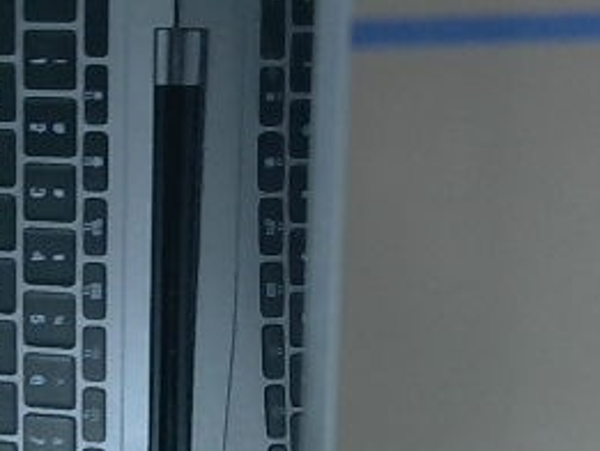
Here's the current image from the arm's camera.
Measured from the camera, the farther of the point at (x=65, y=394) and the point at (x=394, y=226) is the point at (x=394, y=226).
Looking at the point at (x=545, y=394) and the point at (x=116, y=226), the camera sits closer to the point at (x=116, y=226).
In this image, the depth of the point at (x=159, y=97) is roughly 31.0cm.
